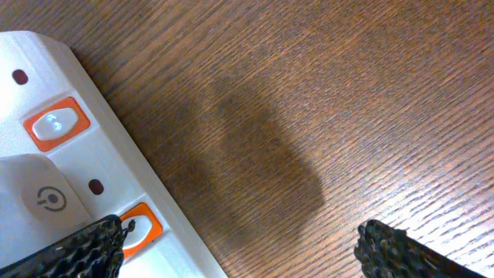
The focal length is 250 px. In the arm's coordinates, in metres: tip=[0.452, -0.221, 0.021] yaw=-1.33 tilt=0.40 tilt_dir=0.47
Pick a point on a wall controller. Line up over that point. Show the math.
Wall controller: pixel (69, 150)
Spot straight below the gripper: (250, 207)
Gap right in the picture ≈ -0.072 m
Gap up in the picture ≈ 0.029 m
Picture right, in the arm's axes = (cos(yaw), sin(yaw)) = (cos(-1.33), sin(-1.33)) = (0.238, -0.971)
Picture up, in the arm's axes = (-sin(yaw), cos(yaw)) = (0.971, 0.238)
Move = gap right * picture right + gap up * picture up = -0.072 * (0.238, -0.971) + 0.029 * (0.971, 0.238) = (0.011, 0.077) m
Target = tip + move = (0.452, -0.221) + (0.011, 0.077) = (0.463, -0.144) m
Distance to move = sqrt(0.011^2 + 0.077^2) = 0.078 m
Lined up to begin with (within 0.02 m)? 0.078 >= 0.02, so no
